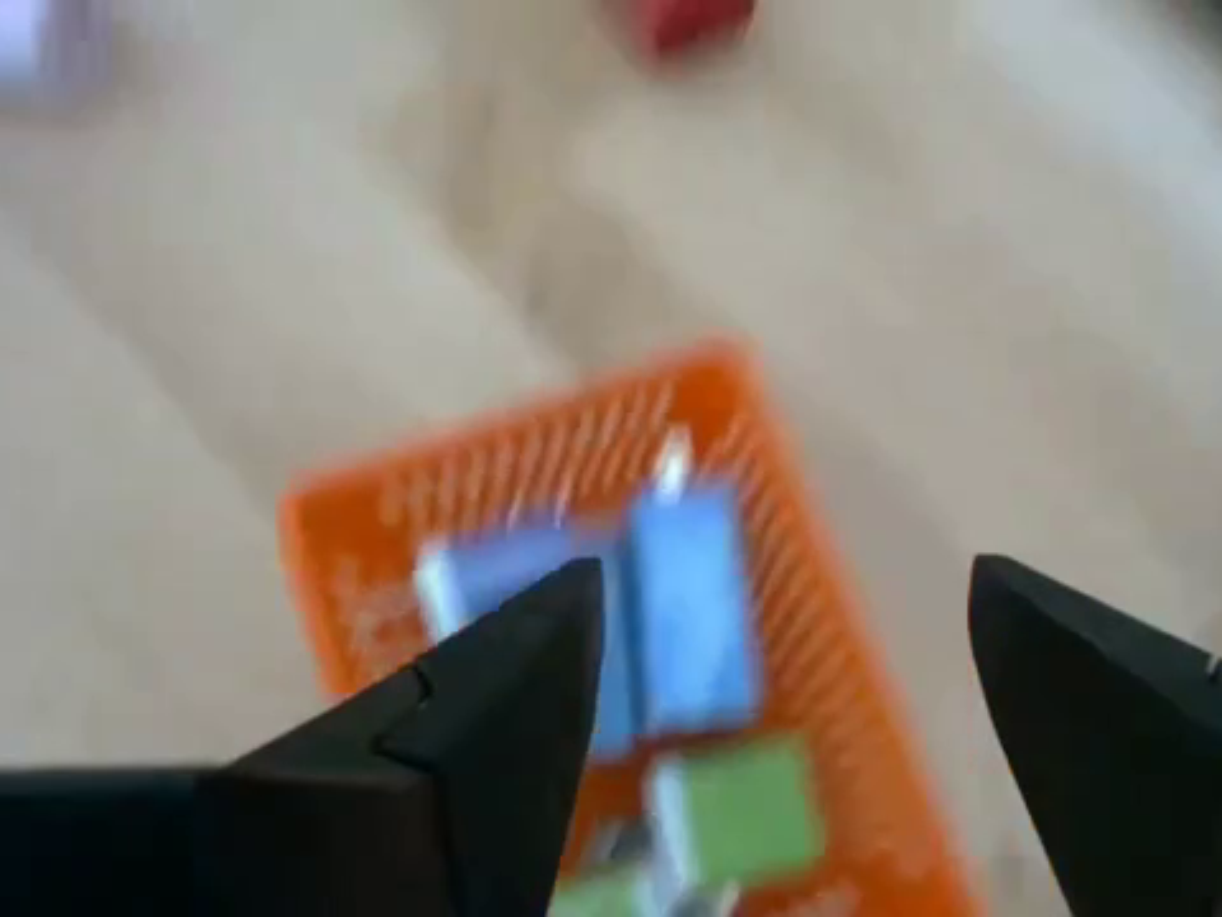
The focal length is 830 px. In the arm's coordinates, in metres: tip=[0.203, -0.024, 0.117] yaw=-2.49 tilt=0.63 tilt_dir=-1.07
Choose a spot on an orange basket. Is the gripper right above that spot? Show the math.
Orange basket: pixel (561, 457)
Spot straight below the gripper: (726, 628)
Offset right in the image ≈ -0.040 m
Offset up in the image ≈ 0.040 m
Image right, in the arm's axes = (cos(yaw), sin(yaw)) = (cos(-2.49), sin(-2.49)) = (-0.795, -0.606)
Image up, in the arm's axes = (-sin(yaw), cos(yaw)) = (0.606, -0.795)
Move = offset right · image right + offset up · image up = -0.040 · (-0.795, -0.606) + 0.040 · (0.606, -0.795) = (0.056, -0.008) m
Target = tip + move = (0.203, -0.024) + (0.056, -0.008) = (0.259, -0.032) m
Length of the move = √(0.056² + (-0.008)²) = 0.057 m
Lined up (within 0.02 m)? 0.057 ≥ 0.02, so no
